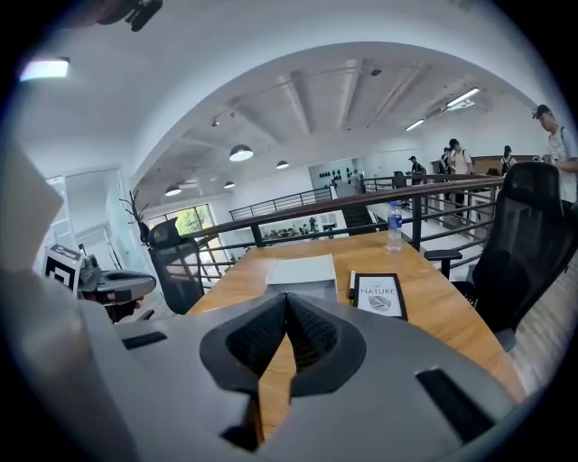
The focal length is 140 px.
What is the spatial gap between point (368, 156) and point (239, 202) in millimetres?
6508

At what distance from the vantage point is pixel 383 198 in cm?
80.7

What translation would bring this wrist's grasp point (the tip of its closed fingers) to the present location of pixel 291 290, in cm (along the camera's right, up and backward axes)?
(1.4, -17.2, -35.6)

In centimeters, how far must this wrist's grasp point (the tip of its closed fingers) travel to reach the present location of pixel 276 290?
41.2

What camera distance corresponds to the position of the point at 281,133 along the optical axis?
471.4 centimetres

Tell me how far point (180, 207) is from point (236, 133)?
3648mm

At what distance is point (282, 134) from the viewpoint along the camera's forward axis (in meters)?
4.841

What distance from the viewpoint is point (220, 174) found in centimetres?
579.4

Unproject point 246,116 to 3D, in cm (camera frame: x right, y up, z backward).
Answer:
(-120.8, 310.0, -308.4)

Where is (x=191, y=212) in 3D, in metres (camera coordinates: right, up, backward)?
(-4.593, 0.707, -5.529)

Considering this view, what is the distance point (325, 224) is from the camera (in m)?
5.527

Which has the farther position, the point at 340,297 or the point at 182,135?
the point at 182,135

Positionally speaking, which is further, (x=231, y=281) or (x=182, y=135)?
(x=182, y=135)

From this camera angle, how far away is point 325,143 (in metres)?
4.947

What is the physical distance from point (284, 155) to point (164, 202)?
514.2 centimetres

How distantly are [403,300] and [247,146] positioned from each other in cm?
316.5

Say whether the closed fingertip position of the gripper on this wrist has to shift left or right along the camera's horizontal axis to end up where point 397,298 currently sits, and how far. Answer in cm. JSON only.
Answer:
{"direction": "right", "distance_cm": 33.3}

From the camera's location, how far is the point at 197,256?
0.724 metres

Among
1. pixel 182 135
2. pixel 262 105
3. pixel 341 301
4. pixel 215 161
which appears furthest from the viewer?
pixel 215 161

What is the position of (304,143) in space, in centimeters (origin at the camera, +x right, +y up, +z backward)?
(64.3, 353.1, -511.5)

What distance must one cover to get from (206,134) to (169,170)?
2.073 metres

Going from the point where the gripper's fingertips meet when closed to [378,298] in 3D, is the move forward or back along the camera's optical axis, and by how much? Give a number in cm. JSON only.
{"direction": "forward", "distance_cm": 23.9}

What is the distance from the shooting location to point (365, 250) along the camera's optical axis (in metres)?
0.632

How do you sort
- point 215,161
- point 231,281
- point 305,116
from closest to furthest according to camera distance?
point 231,281 → point 305,116 → point 215,161

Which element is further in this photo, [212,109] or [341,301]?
[212,109]

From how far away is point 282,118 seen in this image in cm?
383.8

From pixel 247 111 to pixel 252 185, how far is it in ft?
12.061
